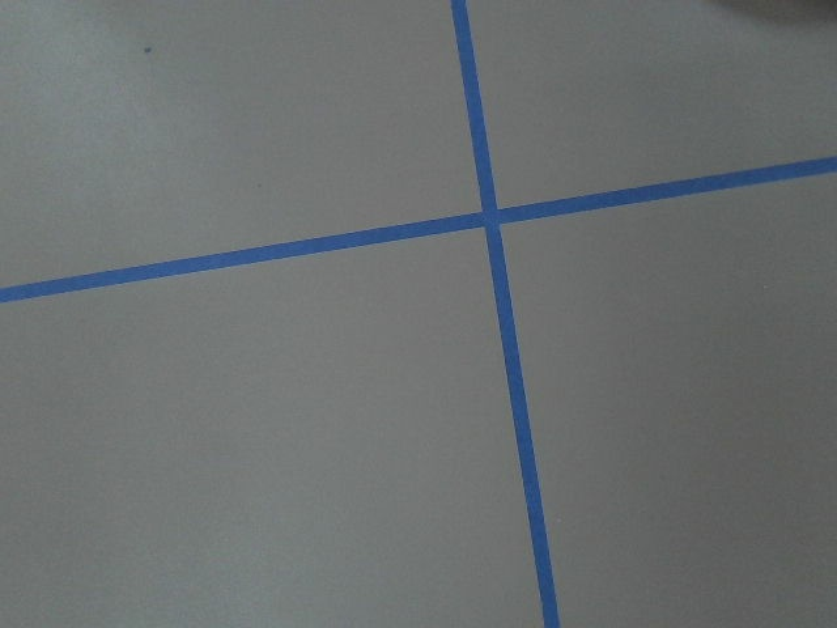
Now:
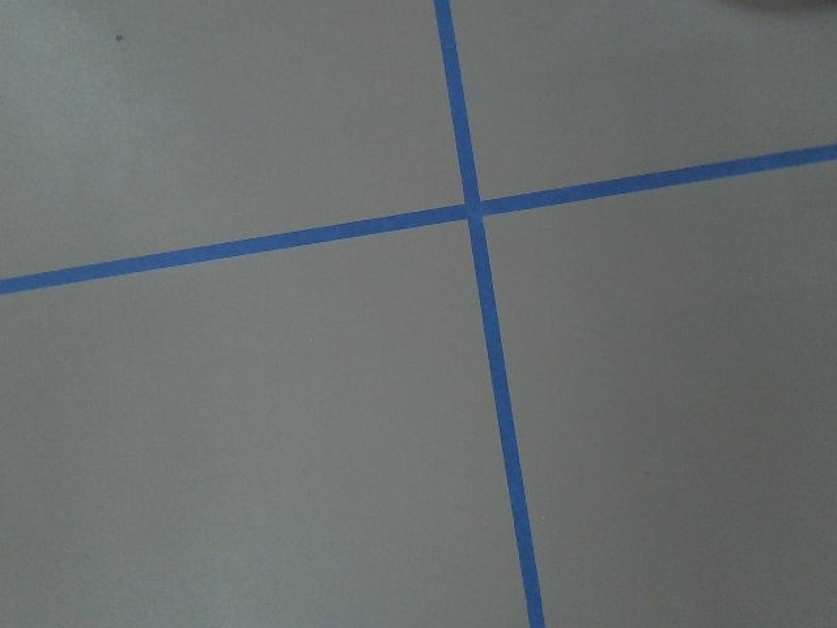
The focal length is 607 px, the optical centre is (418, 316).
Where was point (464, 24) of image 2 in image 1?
[483, 36]
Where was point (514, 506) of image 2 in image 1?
[529, 509]
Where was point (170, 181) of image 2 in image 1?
[196, 189]
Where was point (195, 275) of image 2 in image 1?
[219, 280]
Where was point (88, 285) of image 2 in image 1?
[115, 290]
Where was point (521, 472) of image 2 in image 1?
[536, 476]
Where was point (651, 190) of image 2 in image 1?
[666, 199]
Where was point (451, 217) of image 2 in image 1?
[469, 225]
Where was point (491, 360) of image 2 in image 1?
[507, 365]
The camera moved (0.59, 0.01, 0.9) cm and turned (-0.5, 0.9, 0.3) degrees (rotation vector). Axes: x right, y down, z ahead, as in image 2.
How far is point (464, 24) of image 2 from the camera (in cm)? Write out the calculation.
Match in image 1: (483, 36)
Lens distortion: small
Corrected for the turn = (483, 36) rotated by (0.5, -0.9, -0.3) degrees = (472, 30)
Parallax in x = 472 − 464 = 8 px, too small to triangulate
Estimated depth ≈ 39.7 cm
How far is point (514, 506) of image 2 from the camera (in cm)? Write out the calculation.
Match in image 1: (529, 509)
Lens distortion: small
Corrected for the turn = (529, 509) rotated by (0.5, -0.9, -0.3) degrees = (520, 502)
Parallax in x = 520 − 514 = 6 px, too small to triangulate
Estimated depth ≈ 39.7 cm
